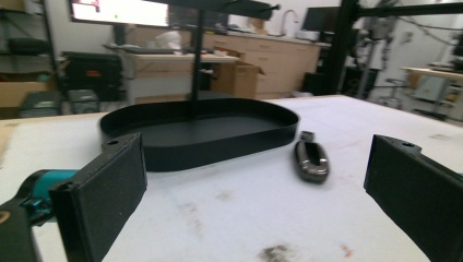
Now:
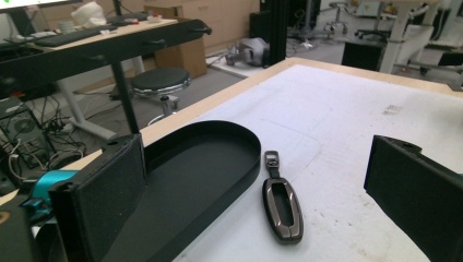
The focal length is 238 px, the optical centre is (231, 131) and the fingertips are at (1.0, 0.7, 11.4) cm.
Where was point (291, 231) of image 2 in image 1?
[316, 168]
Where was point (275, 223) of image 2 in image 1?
[302, 161]
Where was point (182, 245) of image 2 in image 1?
[212, 159]
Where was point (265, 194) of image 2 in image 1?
[297, 148]
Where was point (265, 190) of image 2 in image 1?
[298, 146]
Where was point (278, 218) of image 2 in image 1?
[306, 159]
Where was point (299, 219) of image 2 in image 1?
[327, 165]
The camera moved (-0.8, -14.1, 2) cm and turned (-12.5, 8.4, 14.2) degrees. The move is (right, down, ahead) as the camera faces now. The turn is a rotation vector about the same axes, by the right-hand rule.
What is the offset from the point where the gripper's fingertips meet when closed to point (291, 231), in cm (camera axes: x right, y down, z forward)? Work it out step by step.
Same point in image 1: (316, 168)
Lens distortion: small
With the camera's turn undone = (316, 168) rotated by (12.5, -8.4, -14.2) degrees = (278, 99)
Parallax in y = 99 - 231 = -132 px
Pixels from centre = 99 - 131 = -32 px
Depth = (focal length · move down - pixels from centre · move ahead) / parallax = (238 · (-14.1) - (-32) · 2) / (-132) = (-3355.8 - (-64)) / (-132) = -3291.8 / (-132) = 24.9 cm
Right of the camera ≈ 6.3 cm
Down from the camera ≈ 10.7 cm
Offset = (right, down, depth) - fingertips = (6.3, 10.7, 24.9) - (1.0, 0.7, 11.4) = (5.3, 10.0, 13.5) cm
Between the fingers? no
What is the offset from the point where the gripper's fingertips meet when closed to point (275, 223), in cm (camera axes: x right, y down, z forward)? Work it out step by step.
Same point in image 1: (302, 161)
Lens distortion: small
With the camera's turn undone = (302, 161) rotated by (12.5, -8.4, -14.2) degrees = (264, 96)
Parallax in y = 96 - 223 = -127 px
Pixels from centre = 96 - 131 = -35 px
Depth = (focal length · move down - pixels from centre · move ahead) / parallax = (238 · (-14.1) - (-35) · 2) / (-127) = (-3355.8 - (-70)) / (-127) = -3285.8 / (-127) = 25.9 cm
Right of the camera = (x - centre x) · depth / focal length = (275 - 231) · 25.9 / 238 = 4.8 cm
Down from the camera = (y - centre y) · depth / focal length = (223 - 131) · 25.9 / 238 = 10.0 cm
Offset = (right, down, depth) - fingertips = (4.8, 10.0, 25.9) - (1.0, 0.7, 11.4) = (3.8, 9.3, 14.5) cm
Between the fingers? no
